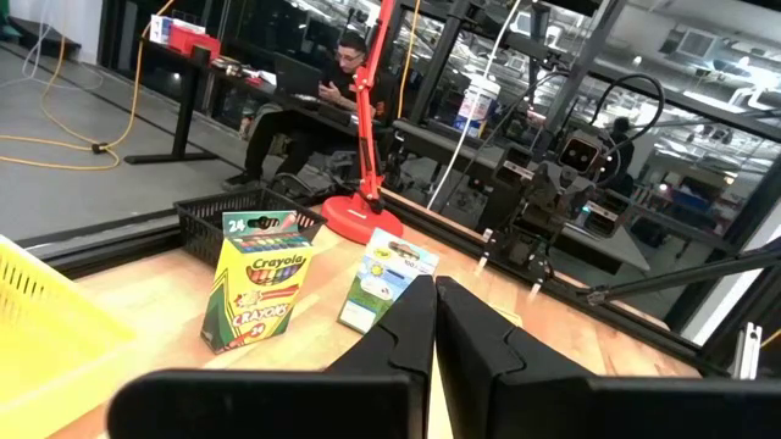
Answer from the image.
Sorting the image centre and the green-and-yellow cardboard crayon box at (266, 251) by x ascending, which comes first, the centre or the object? The object.
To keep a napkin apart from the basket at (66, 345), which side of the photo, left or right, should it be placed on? Right.
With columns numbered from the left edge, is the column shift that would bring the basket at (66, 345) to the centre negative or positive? Positive.
